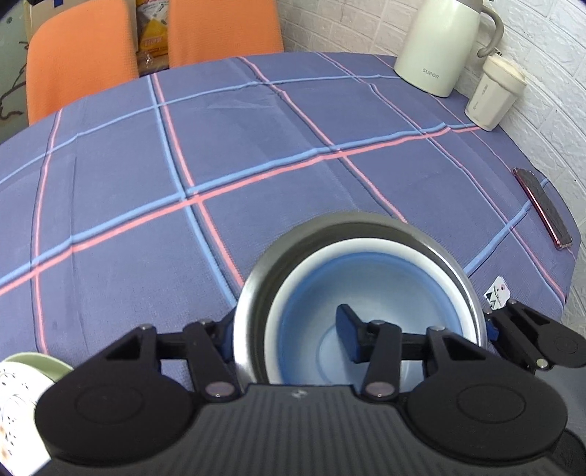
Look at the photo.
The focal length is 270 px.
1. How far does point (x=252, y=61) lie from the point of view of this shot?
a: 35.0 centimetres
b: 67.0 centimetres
a
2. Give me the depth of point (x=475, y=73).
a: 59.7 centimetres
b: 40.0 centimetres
b
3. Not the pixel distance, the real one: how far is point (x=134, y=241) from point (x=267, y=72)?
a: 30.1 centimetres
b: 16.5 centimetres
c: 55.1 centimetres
a
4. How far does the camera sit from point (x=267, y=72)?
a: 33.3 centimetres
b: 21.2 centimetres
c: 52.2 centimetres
a
